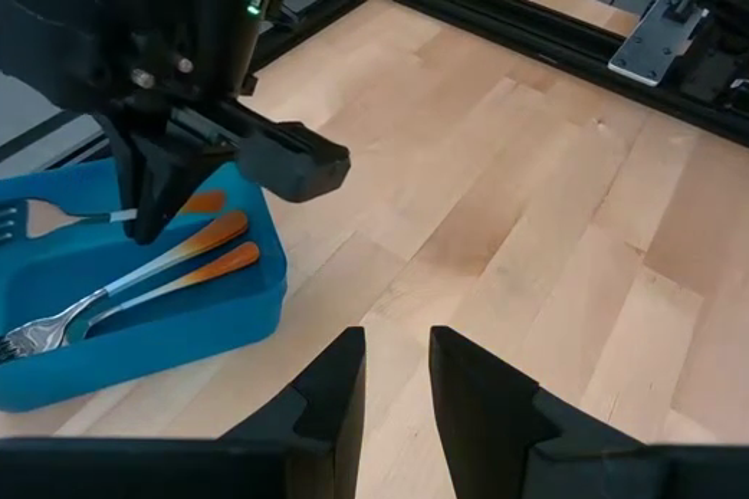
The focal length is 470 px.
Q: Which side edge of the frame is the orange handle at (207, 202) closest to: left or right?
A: Left.
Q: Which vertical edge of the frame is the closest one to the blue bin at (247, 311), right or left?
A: Left.
